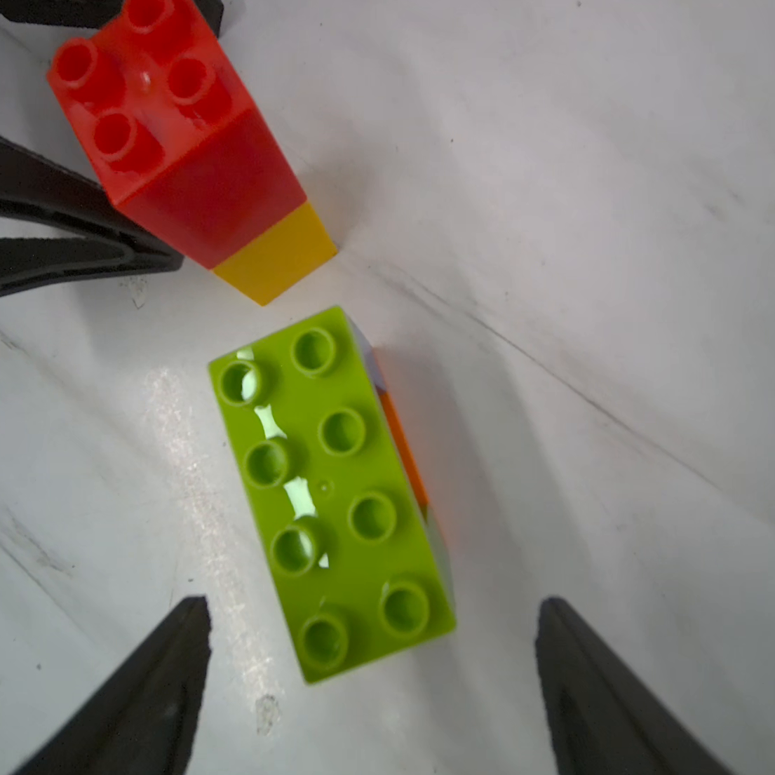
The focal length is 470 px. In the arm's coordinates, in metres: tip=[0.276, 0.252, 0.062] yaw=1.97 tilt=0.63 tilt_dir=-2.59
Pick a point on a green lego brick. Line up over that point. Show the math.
Green lego brick: at (346, 531)
Going straight down, the gripper lands at: (373, 634)
Error right in the picture ≈ -0.005 m
Error up in the picture ≈ 0.019 m
Picture right, in the arm's axes = (cos(yaw), sin(yaw)) = (cos(1.97), sin(1.97)) = (-0.389, 0.921)
Picture up, in the arm's axes = (-sin(yaw), cos(yaw)) = (-0.921, -0.389)
Move = error right × picture right + error up × picture up = -0.005 × (-0.389, 0.921) + 0.019 × (-0.921, -0.389) = (-0.016, -0.012) m
Target = tip + move = (0.276, 0.252) + (-0.016, -0.012) = (0.260, 0.240) m
Distance to move = √((-0.016)² + (-0.012)²) = 0.02000 m
Lined up before the move (within 0.02 m)? 0.02000 ≥ 0.02, so no
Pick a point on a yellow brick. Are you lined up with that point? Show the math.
Yellow brick: at (295, 245)
Going straight down, the gripper lands at: (373, 634)
Error right in the picture ≈ -0.028 m
Error up in the picture ≈ 0.089 m
Picture right, in the arm's axes = (cos(yaw), sin(yaw)) = (cos(1.97), sin(1.97)) = (-0.389, 0.921)
Picture up, in the arm's axes = (-sin(yaw), cos(yaw)) = (-0.921, -0.389)
Move = error right × picture right + error up × picture up = -0.028 × (-0.389, 0.921) + 0.089 × (-0.921, -0.389) = (-0.071, -0.060) m
Target = tip + move = (0.276, 0.252) + (-0.071, -0.060) = (0.205, 0.192) m
Distance to move = √((-0.071)² + (-0.060)²) = 0.093 m
Lined up (within 0.02 m)? 0.093 ≥ 0.02, so no
